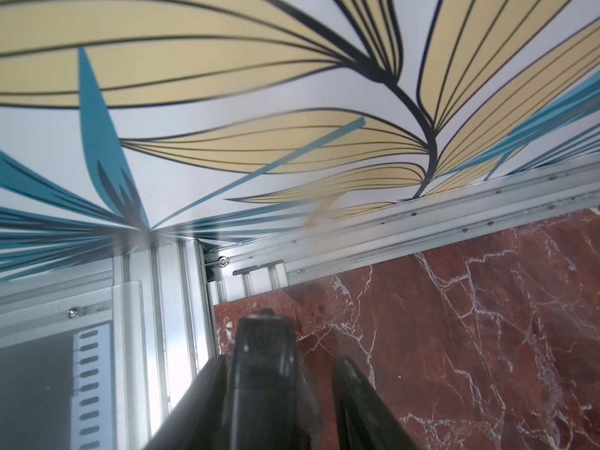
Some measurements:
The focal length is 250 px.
Query: How much distance separates the camera from the spot at (276, 298)? (in centimetres) A rough figure will do. Write numbers in words.
Result: twenty-six centimetres
Query: How much distance separates the camera from the spot at (201, 18)? (in centimetres) A rough figure will do. Write numbers in words.
Result: eight centimetres
Query: How much distance separates the camera from the spot at (189, 247)? (in centimetres) A rough figure will do. Write numbers in words.
Result: twenty-six centimetres
